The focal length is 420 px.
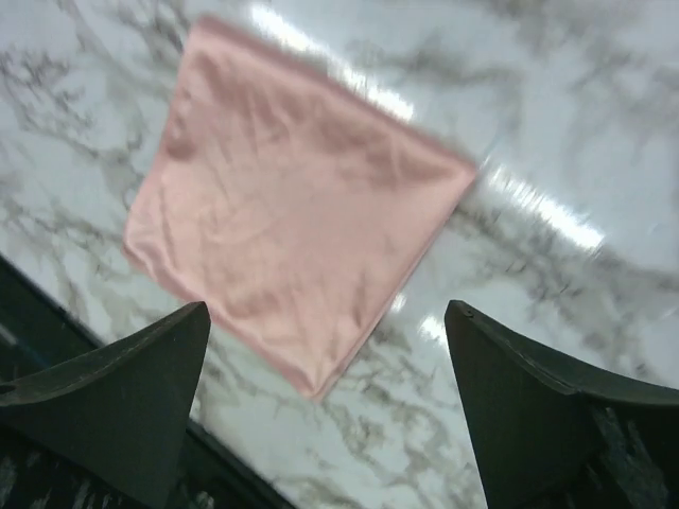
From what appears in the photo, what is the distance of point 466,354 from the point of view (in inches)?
4.99

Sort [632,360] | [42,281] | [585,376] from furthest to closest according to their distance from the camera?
[42,281] → [632,360] → [585,376]

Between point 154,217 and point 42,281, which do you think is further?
point 42,281

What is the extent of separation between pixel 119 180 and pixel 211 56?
15.3 centimetres

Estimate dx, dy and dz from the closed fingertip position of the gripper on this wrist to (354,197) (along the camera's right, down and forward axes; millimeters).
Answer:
(16, -67, 189)

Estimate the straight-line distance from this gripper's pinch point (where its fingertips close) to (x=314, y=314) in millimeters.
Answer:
220

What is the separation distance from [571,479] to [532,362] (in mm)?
25

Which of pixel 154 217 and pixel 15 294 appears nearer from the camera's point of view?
pixel 154 217

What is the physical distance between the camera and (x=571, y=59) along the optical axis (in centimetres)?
27.9

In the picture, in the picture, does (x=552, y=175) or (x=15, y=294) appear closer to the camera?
(x=552, y=175)

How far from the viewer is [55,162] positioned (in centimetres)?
41.8

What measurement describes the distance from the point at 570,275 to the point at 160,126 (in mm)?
365

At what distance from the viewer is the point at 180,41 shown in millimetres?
355

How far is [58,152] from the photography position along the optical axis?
41.4cm

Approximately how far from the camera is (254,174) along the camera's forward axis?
1.174 ft

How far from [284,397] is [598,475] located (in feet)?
1.17

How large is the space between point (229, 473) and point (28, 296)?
300mm

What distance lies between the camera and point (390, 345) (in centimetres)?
35.3

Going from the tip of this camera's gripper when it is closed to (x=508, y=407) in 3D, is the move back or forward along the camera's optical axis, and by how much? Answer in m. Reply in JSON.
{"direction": "back", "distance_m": 0.054}

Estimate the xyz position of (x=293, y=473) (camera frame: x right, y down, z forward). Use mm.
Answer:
(-48, 213, 406)

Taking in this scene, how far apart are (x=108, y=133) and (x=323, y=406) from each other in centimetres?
32.8

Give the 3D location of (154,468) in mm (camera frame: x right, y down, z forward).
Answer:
(-49, 55, 107)

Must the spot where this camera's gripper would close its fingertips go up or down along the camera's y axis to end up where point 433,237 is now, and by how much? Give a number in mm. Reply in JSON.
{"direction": "up", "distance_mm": 35}

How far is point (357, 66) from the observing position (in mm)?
319

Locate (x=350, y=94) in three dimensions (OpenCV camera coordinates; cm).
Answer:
(0.6, -12.6, 32.4)

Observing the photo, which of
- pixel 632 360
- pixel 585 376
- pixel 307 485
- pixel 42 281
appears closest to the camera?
pixel 585 376

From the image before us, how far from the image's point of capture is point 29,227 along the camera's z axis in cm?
44.4
